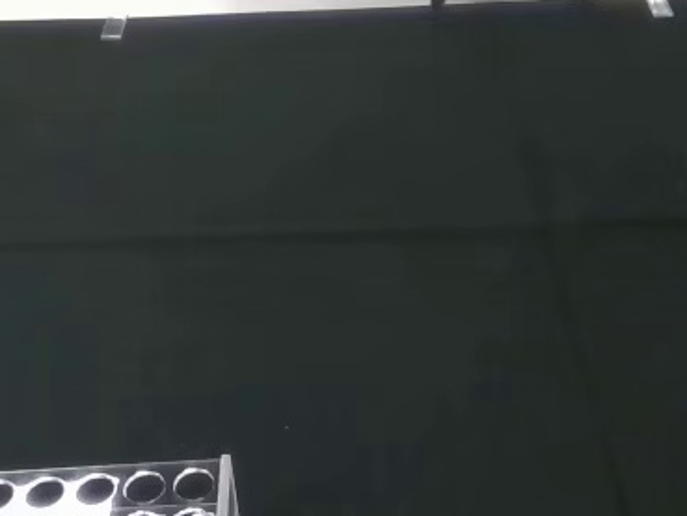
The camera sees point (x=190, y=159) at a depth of 89.6 centimeters.
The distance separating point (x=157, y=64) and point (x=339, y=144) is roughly 20.8 centimeters.
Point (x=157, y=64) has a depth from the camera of 101.3 centimeters.
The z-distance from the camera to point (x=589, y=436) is 66.4 centimeters.
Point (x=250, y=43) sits 103.7 centimeters from the camera.
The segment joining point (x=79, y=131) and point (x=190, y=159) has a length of 10.3 centimeters.
